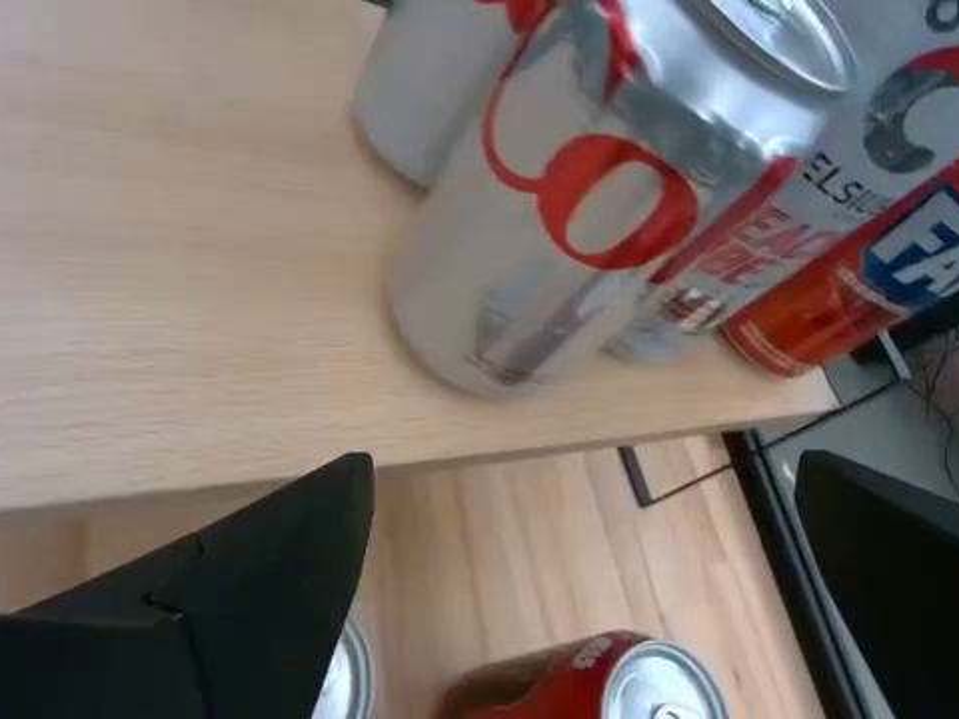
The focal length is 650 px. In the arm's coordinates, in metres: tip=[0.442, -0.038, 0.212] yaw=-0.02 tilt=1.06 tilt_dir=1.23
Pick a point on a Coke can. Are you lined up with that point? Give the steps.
Coke can: at (620, 676)
Where the gripper would land if lowered straight down: (432, 581)
Offset right in the image ≈ 0.076 m
Offset up in the image ≈ -0.011 m
Image right, in the arm's axes = (cos(yaw), sin(yaw)) = (cos(-0.02), sin(-0.02)) = (1.000, -0.020)
Image up, in the arm's axes = (-sin(yaw), cos(yaw)) = (0.020, 1.000)
Move = offset right × image right + offset up × image up = 0.076 × (1.000, -0.020) + (-0.011) × (0.020, 1.000) = (0.076, -0.013) m
New position = tip + move = (0.442, -0.038) + (0.076, -0.013) = (0.518, -0.051) m
Distance to move = √(0.076² + (-0.013)²) = 0.077 m
Lined up (within 0.02 m)? 0.077 ≥ 0.02, so no
